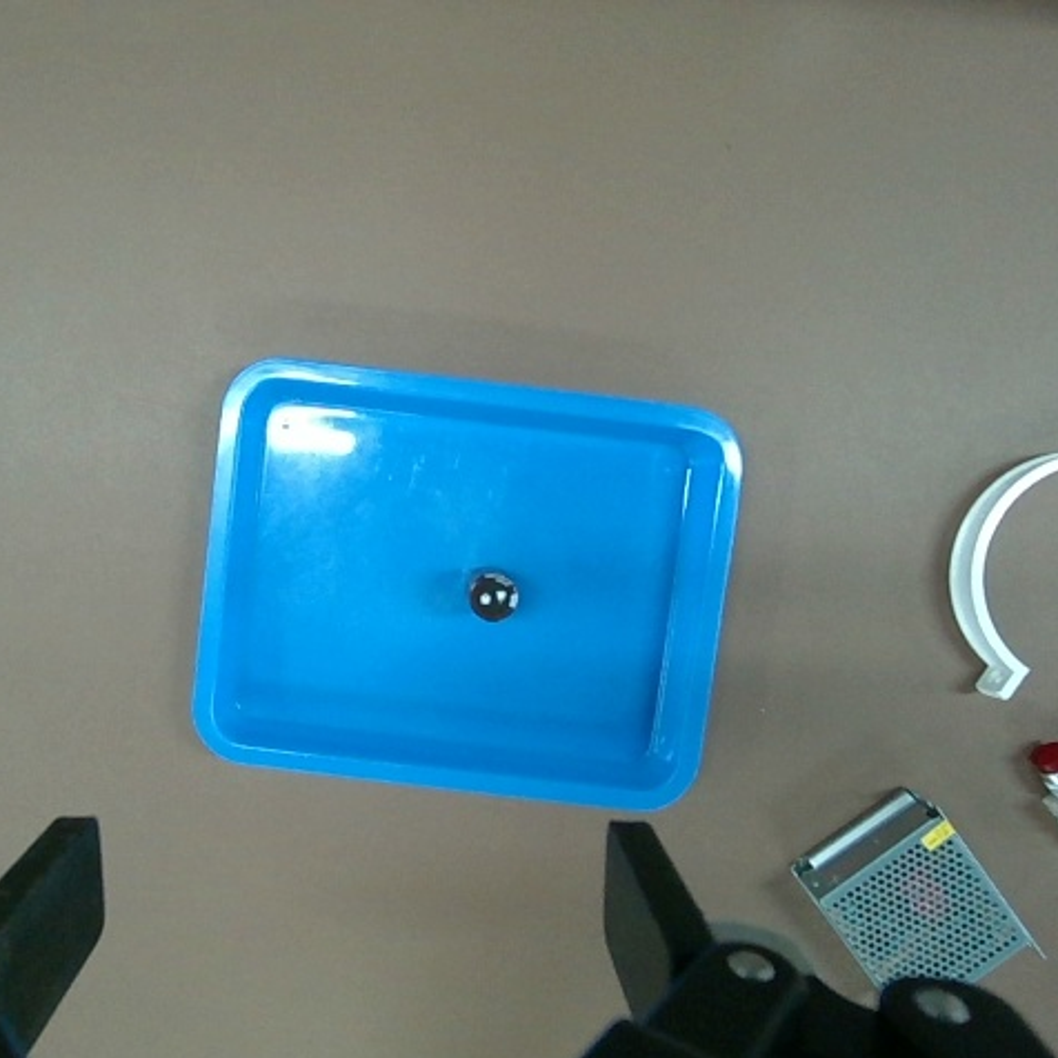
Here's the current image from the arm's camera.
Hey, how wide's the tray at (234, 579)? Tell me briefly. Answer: roughly 334 mm
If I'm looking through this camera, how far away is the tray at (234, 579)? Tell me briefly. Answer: It's about 569 mm away.
